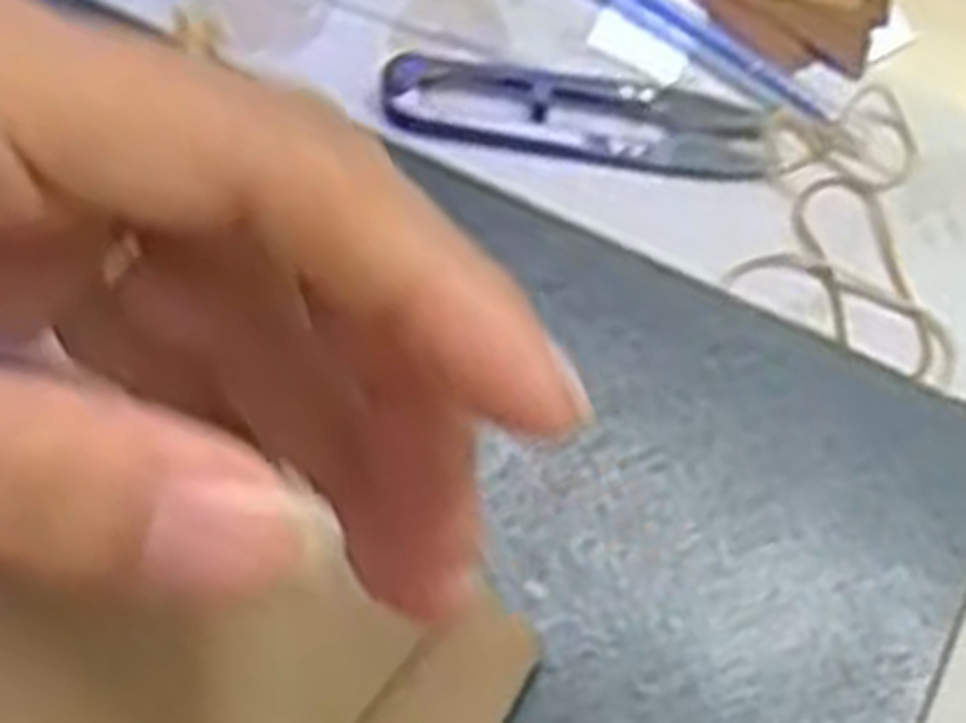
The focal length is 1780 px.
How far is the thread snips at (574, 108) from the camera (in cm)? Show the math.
Endpoints: (379, 83), (765, 147)
Real size ≈ 10.0 cm
Size in pixels = √((765 - 379)² + (147 - 83)²) = 391 px
Distance from the camera = focal length × real size / size in pixels = 1780 × 10.0 / 391 = 45.5 cm
